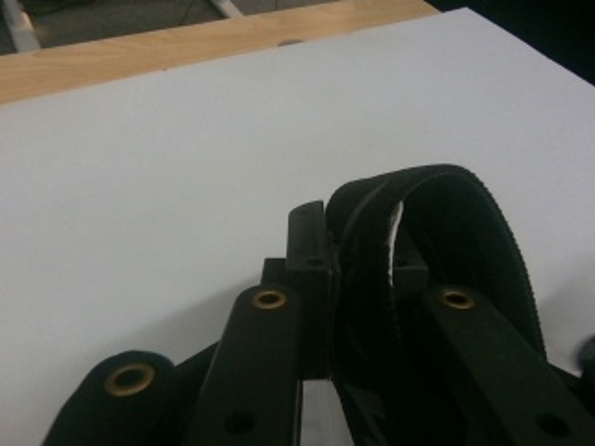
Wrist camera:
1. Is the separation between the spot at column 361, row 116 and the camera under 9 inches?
No
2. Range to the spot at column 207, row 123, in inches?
11.9 inches
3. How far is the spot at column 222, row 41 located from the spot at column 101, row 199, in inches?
9.6 inches
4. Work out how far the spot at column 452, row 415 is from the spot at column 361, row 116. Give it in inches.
11.8 inches
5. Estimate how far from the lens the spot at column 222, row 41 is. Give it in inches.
16.3 inches
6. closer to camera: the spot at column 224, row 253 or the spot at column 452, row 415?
The spot at column 452, row 415
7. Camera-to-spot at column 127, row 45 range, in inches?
15.1 inches
